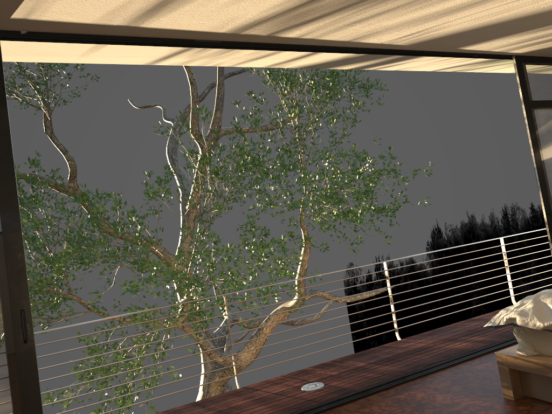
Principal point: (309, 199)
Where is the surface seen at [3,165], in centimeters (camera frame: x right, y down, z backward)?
(-160, -18, -249)

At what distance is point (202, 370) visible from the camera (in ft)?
37.7

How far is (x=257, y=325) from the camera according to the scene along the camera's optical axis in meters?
13.5

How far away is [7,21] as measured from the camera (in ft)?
8.03

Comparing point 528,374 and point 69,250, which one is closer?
point 528,374

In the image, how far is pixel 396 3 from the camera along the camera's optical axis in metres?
2.68

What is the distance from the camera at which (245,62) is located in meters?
3.84

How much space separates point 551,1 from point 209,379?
1063cm

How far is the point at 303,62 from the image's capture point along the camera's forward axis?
4031 millimetres

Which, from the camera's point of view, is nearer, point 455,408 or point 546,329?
point 546,329

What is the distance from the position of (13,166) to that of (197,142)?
30.0 ft

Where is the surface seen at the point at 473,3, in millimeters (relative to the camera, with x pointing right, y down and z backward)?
(965, -1153, -2797)

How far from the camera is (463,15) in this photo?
3.03 m

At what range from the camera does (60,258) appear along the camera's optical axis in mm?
6592

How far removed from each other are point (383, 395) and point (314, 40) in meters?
2.47

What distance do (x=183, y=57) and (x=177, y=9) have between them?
1075 millimetres

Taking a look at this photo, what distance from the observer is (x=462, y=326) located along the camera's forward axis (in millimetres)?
4745

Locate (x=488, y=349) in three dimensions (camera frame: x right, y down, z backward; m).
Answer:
(1.44, 1.21, -3.84)

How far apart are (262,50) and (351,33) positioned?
693mm

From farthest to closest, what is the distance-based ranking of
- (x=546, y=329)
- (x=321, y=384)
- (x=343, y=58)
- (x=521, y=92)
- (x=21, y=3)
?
(x=521, y=92)
(x=343, y=58)
(x=321, y=384)
(x=546, y=329)
(x=21, y=3)

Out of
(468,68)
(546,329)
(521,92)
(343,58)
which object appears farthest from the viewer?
(468,68)

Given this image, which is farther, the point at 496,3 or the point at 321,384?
the point at 321,384

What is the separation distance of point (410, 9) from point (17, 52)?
2.47 metres
